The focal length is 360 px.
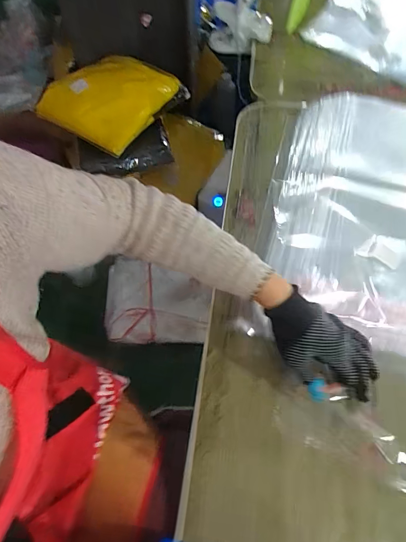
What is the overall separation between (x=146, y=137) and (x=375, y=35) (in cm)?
56.2

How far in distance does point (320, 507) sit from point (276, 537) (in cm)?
5.8

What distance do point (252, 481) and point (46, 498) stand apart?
244 mm

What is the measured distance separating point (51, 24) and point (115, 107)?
0.510 m

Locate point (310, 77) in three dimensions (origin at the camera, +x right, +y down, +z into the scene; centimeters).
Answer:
(21.7, -39.0, 73.4)

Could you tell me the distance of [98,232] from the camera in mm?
341

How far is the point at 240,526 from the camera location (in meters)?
0.404

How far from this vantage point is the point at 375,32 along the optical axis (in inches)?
31.82

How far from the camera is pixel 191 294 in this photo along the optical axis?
930mm

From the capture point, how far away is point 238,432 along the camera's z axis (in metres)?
0.444

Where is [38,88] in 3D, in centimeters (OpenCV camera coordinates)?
(-52.5, -57.9, 116.0)

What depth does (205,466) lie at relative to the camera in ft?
1.416

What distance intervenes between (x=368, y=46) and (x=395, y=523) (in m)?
0.912

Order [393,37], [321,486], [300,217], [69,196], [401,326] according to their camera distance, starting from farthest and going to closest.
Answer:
[393,37]
[300,217]
[401,326]
[321,486]
[69,196]

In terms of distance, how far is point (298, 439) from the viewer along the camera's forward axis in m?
0.435

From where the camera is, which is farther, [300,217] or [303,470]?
[300,217]

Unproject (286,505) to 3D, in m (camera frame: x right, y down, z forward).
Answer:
(0.094, 0.263, 0.409)

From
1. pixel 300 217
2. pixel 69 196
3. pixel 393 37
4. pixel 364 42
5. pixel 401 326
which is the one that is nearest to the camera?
pixel 69 196

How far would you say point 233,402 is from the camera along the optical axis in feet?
1.475

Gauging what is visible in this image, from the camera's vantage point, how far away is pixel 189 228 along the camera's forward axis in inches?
16.21

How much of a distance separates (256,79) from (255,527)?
0.811m

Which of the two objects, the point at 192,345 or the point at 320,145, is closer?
the point at 320,145
